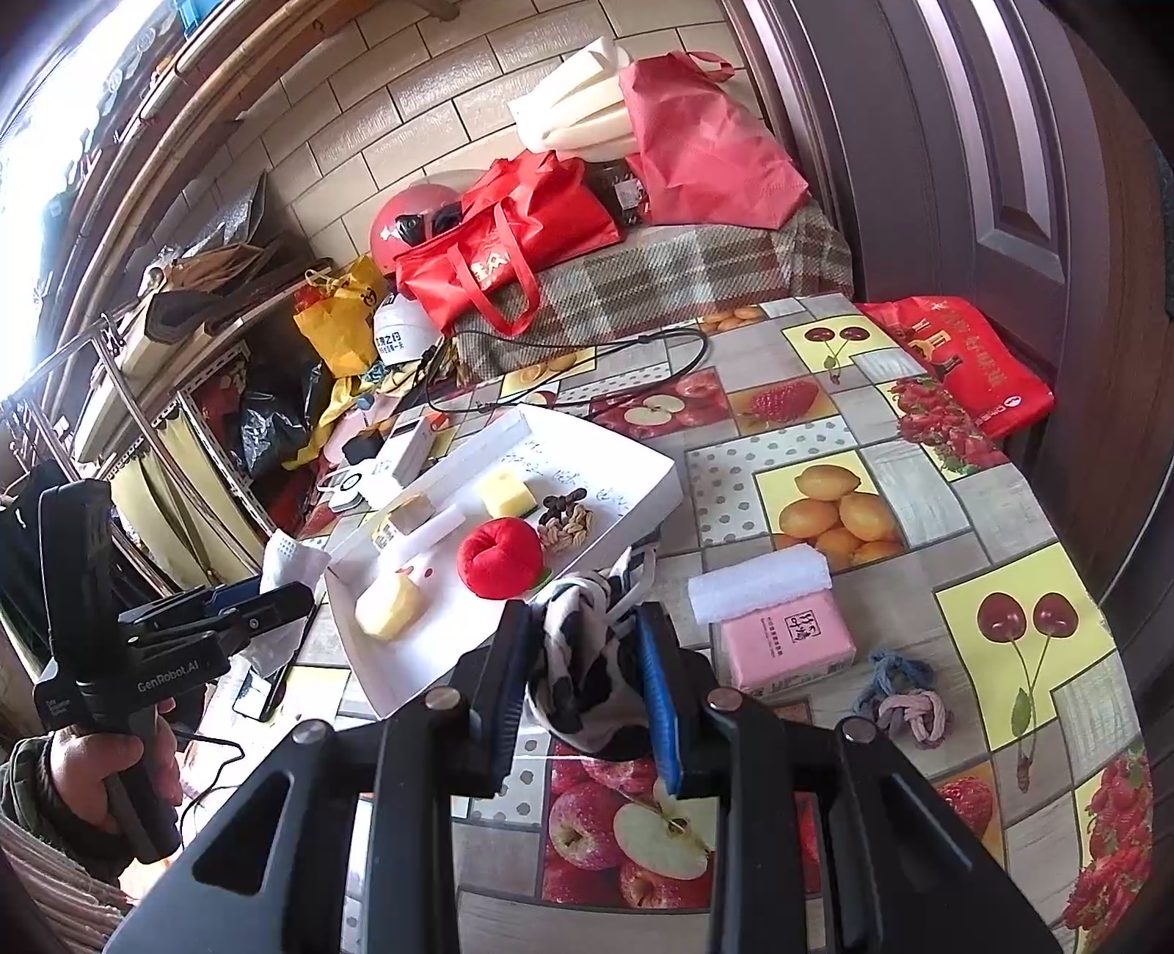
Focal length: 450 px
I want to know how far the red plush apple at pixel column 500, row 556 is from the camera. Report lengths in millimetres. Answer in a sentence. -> From the lens, the red plush apple at pixel column 500, row 556 is about 338 millimetres away.
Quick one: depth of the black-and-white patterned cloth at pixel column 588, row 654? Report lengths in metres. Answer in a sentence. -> The black-and-white patterned cloth at pixel column 588, row 654 has a depth from the camera of 0.11 metres.
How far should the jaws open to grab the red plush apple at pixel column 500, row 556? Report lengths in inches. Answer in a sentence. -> The breadth of the red plush apple at pixel column 500, row 556 is about 3 inches.
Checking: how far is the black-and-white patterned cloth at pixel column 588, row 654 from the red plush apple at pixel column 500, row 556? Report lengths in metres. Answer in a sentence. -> The 3D distance between the black-and-white patterned cloth at pixel column 588, row 654 and the red plush apple at pixel column 500, row 556 comes to 0.23 metres.
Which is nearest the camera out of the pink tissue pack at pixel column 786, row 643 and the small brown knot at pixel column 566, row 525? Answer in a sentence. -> Looking at the pink tissue pack at pixel column 786, row 643 and the small brown knot at pixel column 566, row 525, what sits nearer the lens is the pink tissue pack.
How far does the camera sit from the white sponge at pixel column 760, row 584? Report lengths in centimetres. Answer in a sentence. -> The camera sees the white sponge at pixel column 760, row 584 at a depth of 25 centimetres.
